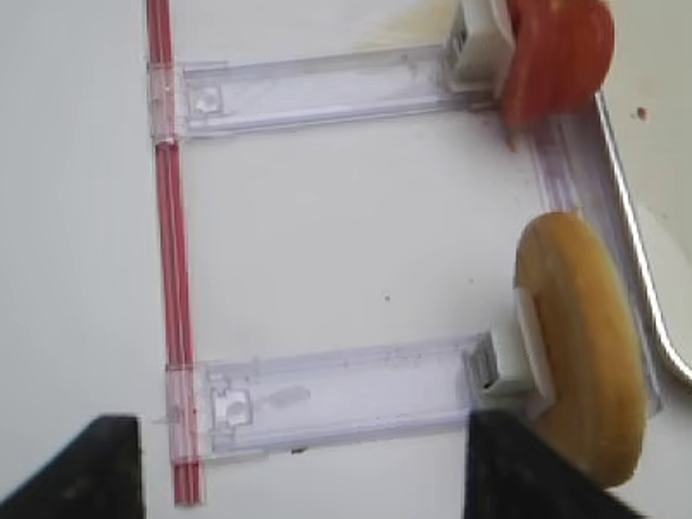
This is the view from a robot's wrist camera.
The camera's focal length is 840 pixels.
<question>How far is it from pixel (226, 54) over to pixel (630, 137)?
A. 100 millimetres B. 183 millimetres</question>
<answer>B.</answer>
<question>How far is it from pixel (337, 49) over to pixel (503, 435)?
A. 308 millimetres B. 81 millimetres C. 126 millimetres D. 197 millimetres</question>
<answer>A.</answer>
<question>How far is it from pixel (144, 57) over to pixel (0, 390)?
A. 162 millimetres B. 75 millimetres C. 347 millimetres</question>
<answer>A.</answer>
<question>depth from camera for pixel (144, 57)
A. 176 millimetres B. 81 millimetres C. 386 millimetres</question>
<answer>C.</answer>
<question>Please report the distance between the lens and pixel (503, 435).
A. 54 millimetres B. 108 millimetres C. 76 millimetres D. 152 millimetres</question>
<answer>B.</answer>
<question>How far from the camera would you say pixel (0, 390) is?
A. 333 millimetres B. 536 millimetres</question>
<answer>A.</answer>
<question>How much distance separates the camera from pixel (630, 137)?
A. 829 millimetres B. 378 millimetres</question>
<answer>B.</answer>
